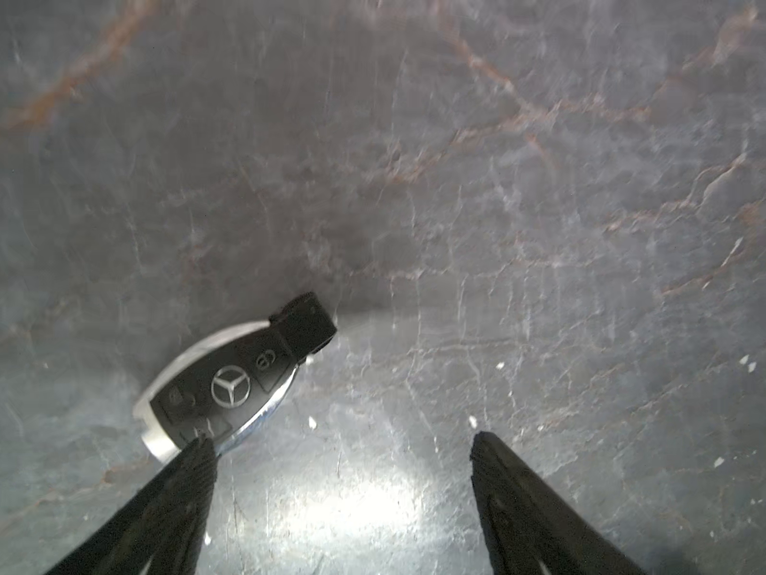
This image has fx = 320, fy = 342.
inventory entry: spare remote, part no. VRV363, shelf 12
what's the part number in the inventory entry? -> VRV363
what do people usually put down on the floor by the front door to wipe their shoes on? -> a doormat
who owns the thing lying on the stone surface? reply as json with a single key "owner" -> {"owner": "can't tell from the photo"}
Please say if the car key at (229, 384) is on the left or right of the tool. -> Left
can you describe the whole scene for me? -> a black and silver mercedes key fob is lying on a dark grey stone-like surface with reddish-brown and pale veins. two dark gripper fingers poke in from the bottom edge, and a bright light reflects off the surface between them.
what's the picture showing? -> it shows a black and silver car key fob on a grey, marble-like surface, with a gripper's dark fingers at the bottom.
